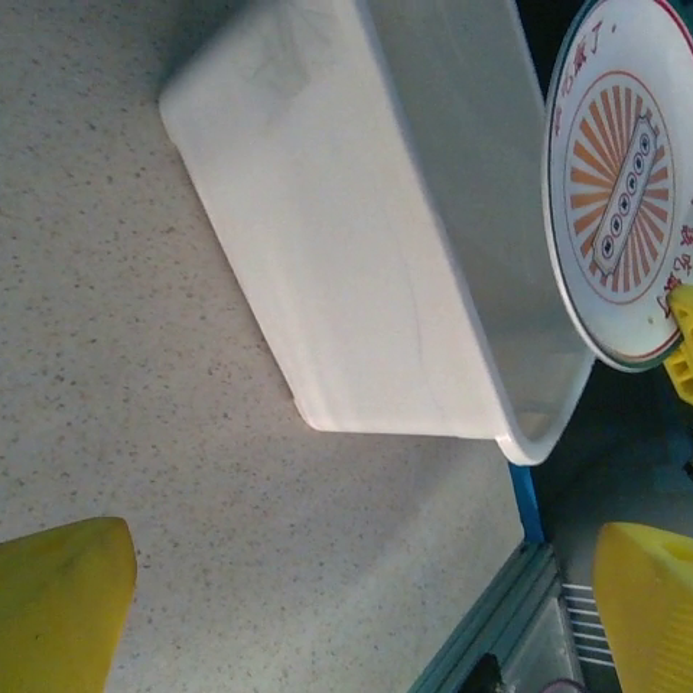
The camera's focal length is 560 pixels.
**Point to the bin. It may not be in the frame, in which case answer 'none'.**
(354,246)

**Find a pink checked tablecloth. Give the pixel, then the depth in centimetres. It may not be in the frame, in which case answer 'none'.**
none

